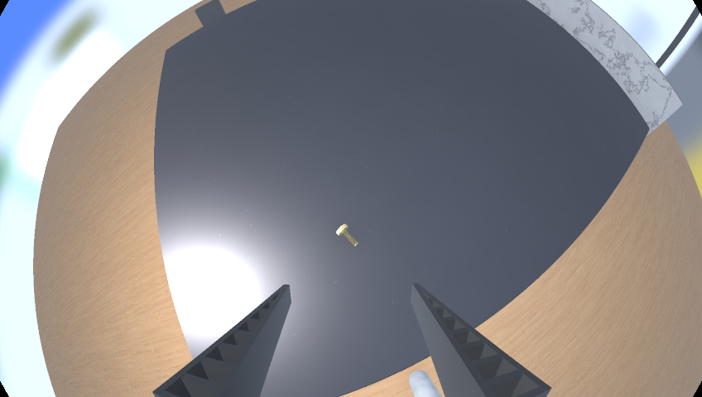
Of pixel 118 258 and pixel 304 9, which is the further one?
pixel 118 258

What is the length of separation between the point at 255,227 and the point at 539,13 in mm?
926

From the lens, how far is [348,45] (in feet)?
1.27

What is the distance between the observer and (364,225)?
27.4 cm

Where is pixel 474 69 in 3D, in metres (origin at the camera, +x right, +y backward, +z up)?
(0.214, -0.347, 0.224)

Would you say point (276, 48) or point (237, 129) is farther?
point (276, 48)

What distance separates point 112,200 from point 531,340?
9.702 ft

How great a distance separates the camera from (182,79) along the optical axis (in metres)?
0.41

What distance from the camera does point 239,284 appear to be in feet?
0.85

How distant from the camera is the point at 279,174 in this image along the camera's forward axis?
1.001ft

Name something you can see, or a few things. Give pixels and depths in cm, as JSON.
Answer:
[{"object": "bolt", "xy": [346, 234], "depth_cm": 26.2}]

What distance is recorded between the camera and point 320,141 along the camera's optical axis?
31.7 centimetres

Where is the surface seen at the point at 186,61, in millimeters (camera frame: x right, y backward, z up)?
(-401, -441, 334)

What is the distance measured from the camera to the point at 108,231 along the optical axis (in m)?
1.24

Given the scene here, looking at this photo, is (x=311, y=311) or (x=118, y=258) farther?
(x=118, y=258)

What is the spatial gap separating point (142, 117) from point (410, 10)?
7.793 feet

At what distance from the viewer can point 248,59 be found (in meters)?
0.40

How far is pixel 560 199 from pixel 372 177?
27.3 centimetres
